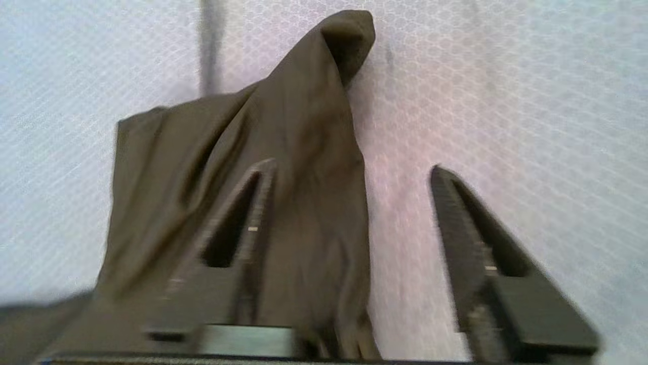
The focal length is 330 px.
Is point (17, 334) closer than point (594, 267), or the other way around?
point (594, 267)

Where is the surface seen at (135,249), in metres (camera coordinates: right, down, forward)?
(-0.118, 0.041, 0.202)

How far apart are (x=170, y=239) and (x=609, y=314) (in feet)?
0.794

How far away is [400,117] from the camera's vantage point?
0.663ft

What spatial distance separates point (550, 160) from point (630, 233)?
0.163 ft

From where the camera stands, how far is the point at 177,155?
212 mm

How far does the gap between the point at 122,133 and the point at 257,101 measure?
99 millimetres

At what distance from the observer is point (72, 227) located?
0.247 metres

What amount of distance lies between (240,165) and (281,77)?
6.0 centimetres

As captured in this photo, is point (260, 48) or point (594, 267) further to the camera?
point (260, 48)

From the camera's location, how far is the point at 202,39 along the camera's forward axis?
23.9 centimetres

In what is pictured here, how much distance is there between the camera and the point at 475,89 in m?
0.195

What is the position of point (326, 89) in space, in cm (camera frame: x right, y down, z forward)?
(0.0, -5.1, 17.8)

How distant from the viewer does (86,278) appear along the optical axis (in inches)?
9.41

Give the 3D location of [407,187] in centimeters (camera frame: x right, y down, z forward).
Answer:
(4.7, 0.2, 19.0)

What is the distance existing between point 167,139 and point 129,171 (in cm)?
3.2

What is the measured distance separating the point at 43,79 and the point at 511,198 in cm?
35.8

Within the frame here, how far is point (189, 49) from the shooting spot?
24.0 centimetres

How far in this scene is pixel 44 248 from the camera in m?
0.250

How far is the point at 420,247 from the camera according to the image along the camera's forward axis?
0.183 metres
